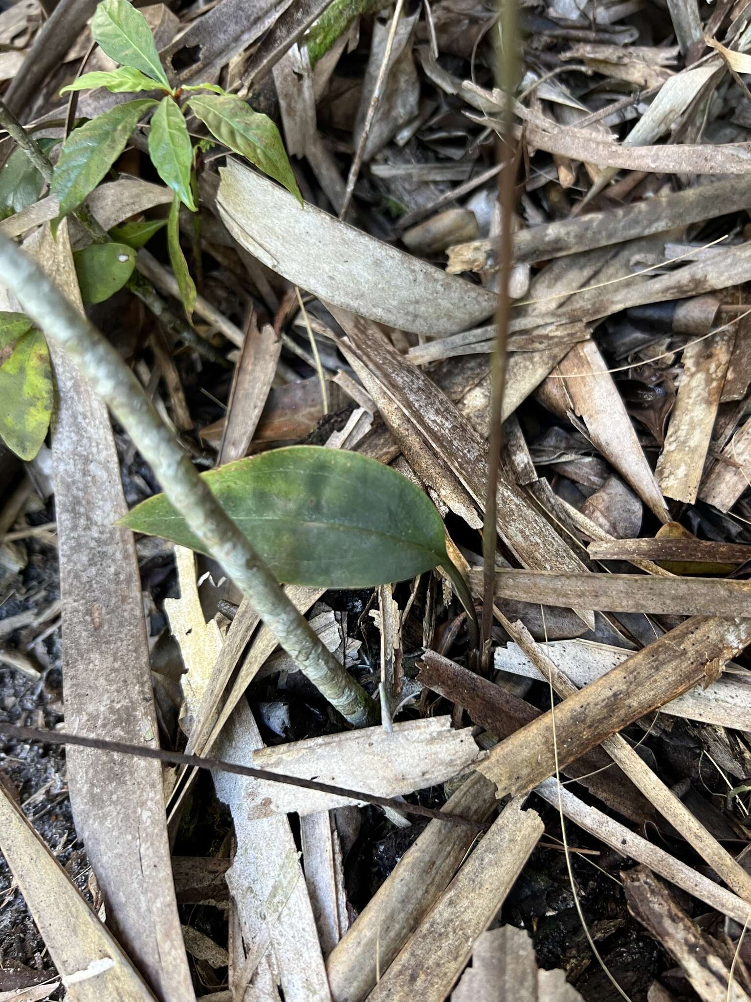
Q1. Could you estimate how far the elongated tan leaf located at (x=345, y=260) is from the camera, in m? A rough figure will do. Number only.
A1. 0.33

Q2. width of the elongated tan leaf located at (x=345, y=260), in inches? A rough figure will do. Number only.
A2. 1

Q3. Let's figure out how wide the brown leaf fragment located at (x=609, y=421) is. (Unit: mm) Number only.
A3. 15

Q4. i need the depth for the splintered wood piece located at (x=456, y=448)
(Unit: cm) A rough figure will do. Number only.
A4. 32

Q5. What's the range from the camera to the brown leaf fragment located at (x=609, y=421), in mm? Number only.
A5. 327

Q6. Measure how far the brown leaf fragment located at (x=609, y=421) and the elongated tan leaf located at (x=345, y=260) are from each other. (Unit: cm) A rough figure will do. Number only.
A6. 11

